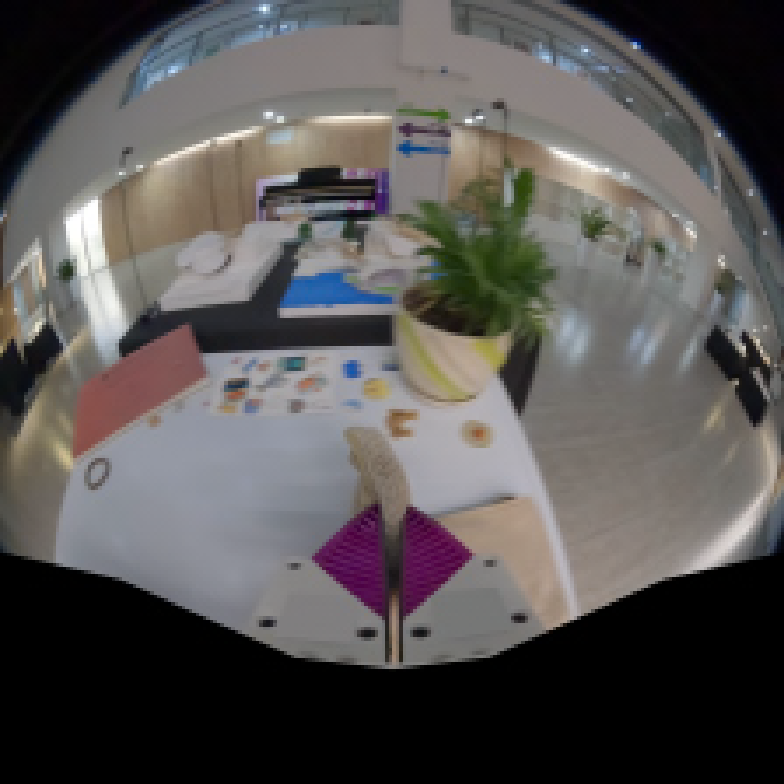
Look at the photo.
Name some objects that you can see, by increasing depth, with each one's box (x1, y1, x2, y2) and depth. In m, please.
- potted green plant: [392, 172, 556, 402]; 0.440 m
- round wooden piece: [462, 420, 494, 448]; 0.443 m
- sticker sheet: [210, 350, 336, 416]; 0.500 m
- white folded cloth: [175, 231, 228, 273]; 0.752 m
- white folded cloth: [242, 220, 298, 242]; 1.158 m
- potted green plant: [340, 217, 360, 256]; 1.228 m
- directional sign: [399, 140, 452, 158]; 2.449 m
- potted green plant: [578, 206, 623, 266]; 3.295 m

